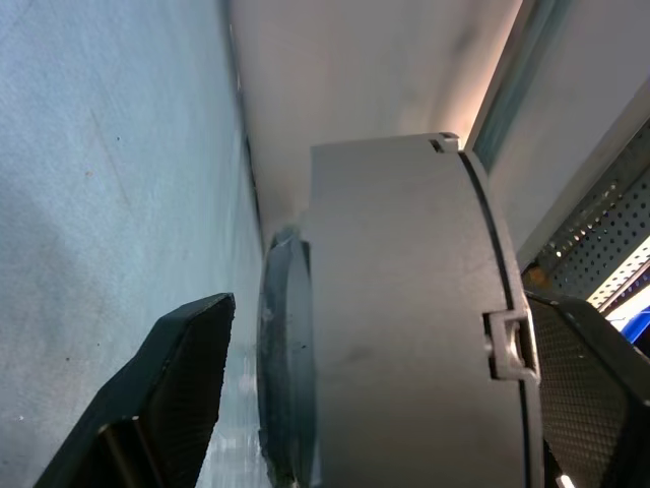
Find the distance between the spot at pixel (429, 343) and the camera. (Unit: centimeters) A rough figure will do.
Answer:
7
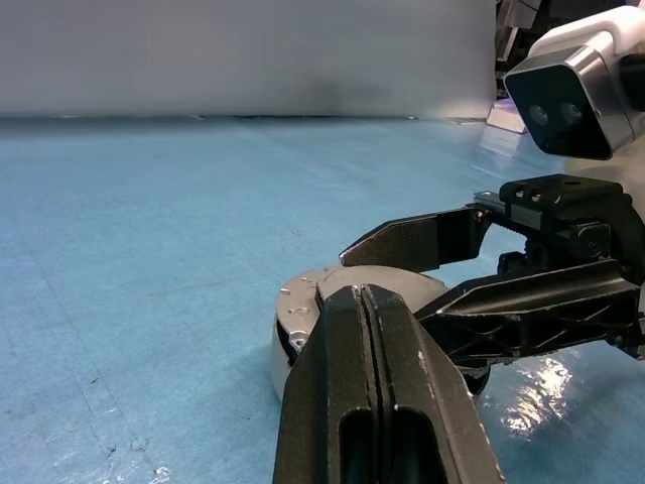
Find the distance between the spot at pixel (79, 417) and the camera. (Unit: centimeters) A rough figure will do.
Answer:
16
